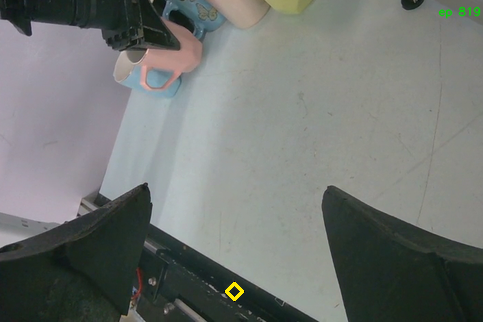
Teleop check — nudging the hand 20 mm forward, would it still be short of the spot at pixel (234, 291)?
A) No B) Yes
B)
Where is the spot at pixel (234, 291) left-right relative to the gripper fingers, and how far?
Left by 5 mm.
